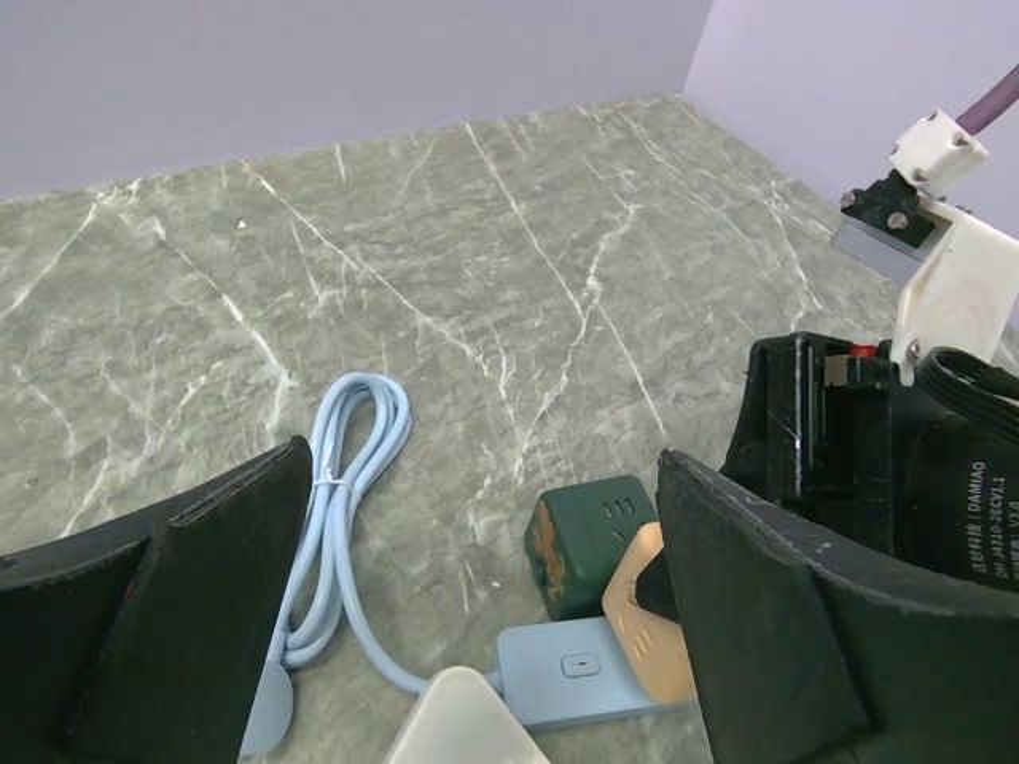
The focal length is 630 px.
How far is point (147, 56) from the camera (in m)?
0.468
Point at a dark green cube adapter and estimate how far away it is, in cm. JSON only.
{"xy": [581, 526], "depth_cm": 31.1}
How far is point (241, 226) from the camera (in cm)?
50.0
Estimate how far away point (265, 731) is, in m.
0.275
